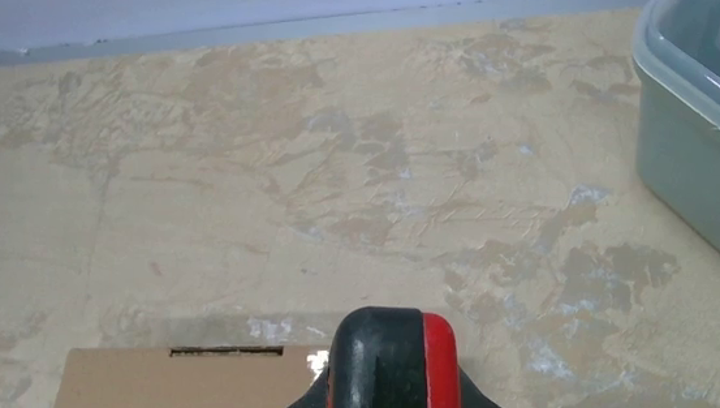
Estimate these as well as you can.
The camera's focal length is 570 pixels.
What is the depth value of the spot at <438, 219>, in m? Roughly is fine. approx. 0.34 metres
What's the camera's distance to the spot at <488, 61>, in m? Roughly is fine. approx. 0.38 metres
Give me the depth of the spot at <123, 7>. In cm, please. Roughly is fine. approx. 50 centimetres
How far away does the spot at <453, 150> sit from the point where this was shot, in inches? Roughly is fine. approx. 14 inches
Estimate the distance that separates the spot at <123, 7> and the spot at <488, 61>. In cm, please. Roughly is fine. approx. 31 centimetres
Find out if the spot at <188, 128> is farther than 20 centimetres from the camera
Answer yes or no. yes
